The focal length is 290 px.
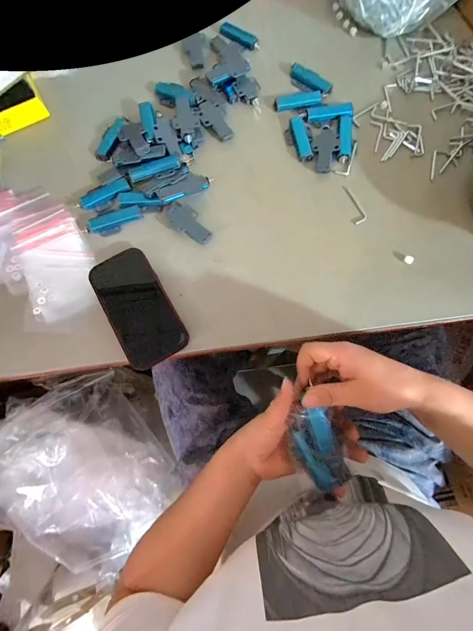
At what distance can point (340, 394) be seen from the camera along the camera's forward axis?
0.28 meters

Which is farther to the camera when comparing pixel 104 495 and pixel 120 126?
pixel 104 495

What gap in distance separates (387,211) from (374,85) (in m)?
0.25

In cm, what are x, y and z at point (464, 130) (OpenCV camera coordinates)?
(36.3, -29.4, 45.7)

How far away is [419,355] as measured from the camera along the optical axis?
1.745 feet

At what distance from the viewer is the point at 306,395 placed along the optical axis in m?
0.30

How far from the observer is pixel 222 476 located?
0.33 m

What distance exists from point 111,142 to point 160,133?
0.08 meters

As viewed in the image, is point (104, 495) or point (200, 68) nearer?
point (200, 68)

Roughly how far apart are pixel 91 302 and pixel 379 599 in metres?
0.42

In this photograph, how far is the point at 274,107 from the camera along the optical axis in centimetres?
48.4

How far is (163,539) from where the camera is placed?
12.70 inches

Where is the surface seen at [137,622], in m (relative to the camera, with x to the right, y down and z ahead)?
(-0.085, 0.265, 0.249)

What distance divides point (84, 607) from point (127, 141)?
0.80 metres

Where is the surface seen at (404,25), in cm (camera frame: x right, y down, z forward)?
(29.5, -50.9, 50.6)

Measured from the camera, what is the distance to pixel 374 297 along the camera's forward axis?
0.41 meters

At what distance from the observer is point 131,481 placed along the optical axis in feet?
2.10

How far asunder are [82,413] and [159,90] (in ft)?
2.23

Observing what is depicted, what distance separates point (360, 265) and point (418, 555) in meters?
0.32

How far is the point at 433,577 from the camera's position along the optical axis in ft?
0.72

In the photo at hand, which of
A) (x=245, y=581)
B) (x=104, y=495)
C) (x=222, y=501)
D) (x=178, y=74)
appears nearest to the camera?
(x=245, y=581)

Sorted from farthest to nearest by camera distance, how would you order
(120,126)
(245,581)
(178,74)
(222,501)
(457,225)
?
(178,74), (120,126), (457,225), (222,501), (245,581)

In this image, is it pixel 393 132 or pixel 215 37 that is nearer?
pixel 393 132
